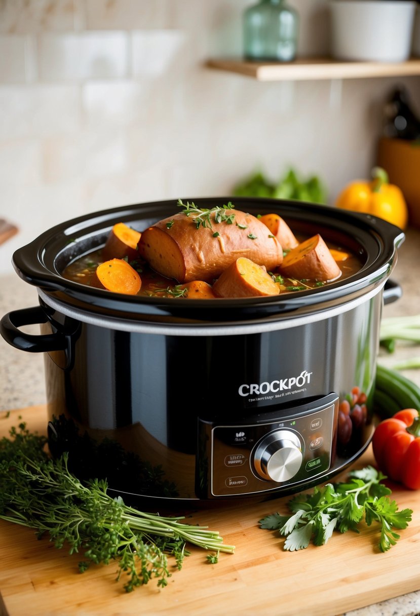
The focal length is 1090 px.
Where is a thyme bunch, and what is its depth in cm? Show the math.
Pixel: (207, 214)
Edge pixels: (178, 206), (234, 217)
Size in pixels = √((234 − 178)² + (217 − 206)²) = 57 px
Real size ≈ 5.0 cm
Depth = focal length × real size ÷ size in pixels = 1090 × 5.0 ÷ 57 = 95.6 cm
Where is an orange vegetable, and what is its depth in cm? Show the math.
Pixel: (207, 246)
Edge pixels: (139, 248), (278, 242)
Size in pixels = √((278 − 139)² + (248 − 242)²) = 139 px
Real size ≈ 12.0 cm
Depth = focal length × real size ÷ size in pixels = 1090 × 12.0 ÷ 139 = 94.1 cm
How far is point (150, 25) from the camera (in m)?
1.551
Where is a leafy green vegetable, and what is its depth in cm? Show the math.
Pixel: (340, 512)
Edge pixels: (260, 525), (411, 509)
Size in pixels = √((411 − 260)² + (525 − 509)²) = 152 px
Real size ≈ 12.8 cm
Depth = focal length × real size ÷ size in pixels = 1090 × 12.8 ÷ 152 = 91.8 cm
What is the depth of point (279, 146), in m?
1.766
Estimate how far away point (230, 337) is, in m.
0.854
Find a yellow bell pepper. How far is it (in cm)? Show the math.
Pixel: (376, 199)
Edge pixels: (344, 188), (406, 208)
Size in pixels = √((406 − 344)² + (208 − 188)²) = 65 px
Real size ≈ 10.1 cm
Depth = focal length × real size ÷ size in pixels = 1090 × 10.1 ÷ 65 = 169.4 cm
